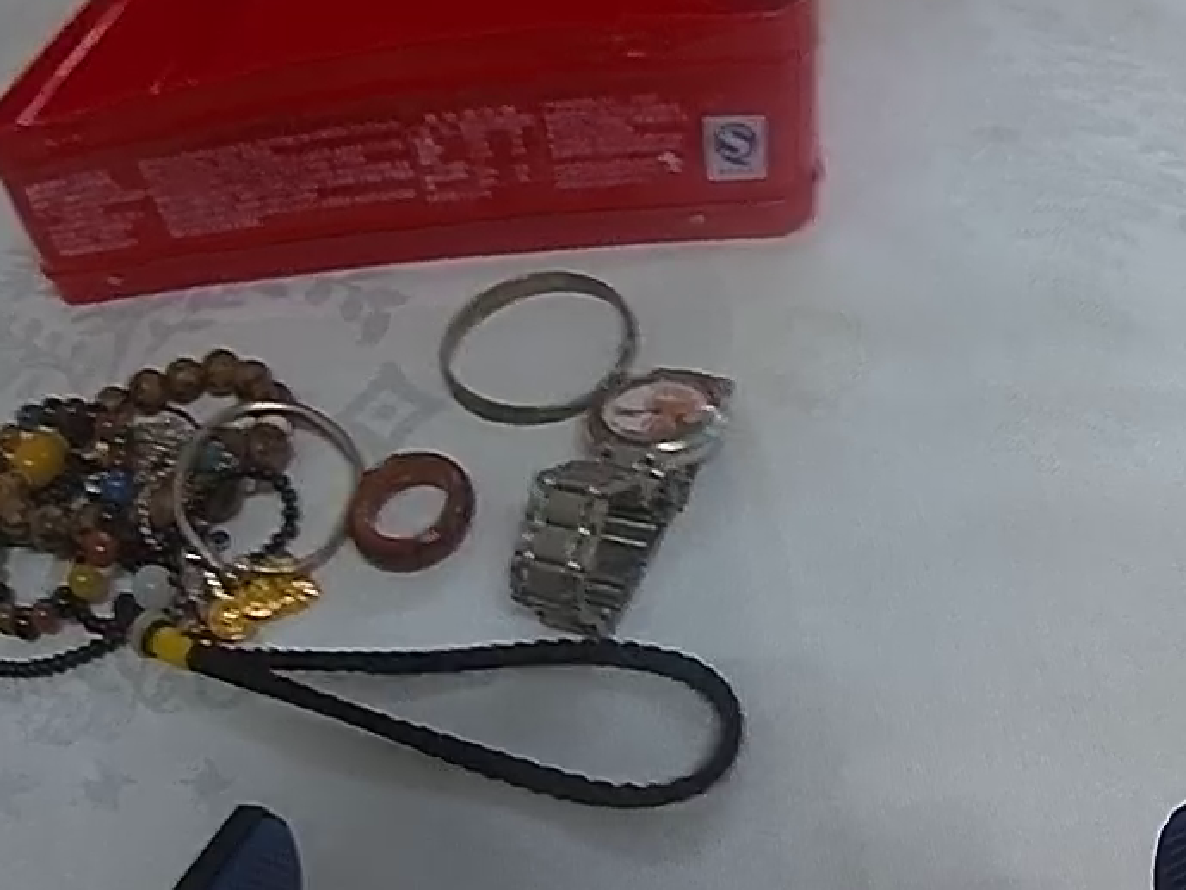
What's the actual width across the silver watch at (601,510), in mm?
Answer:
26
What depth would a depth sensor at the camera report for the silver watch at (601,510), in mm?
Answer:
218
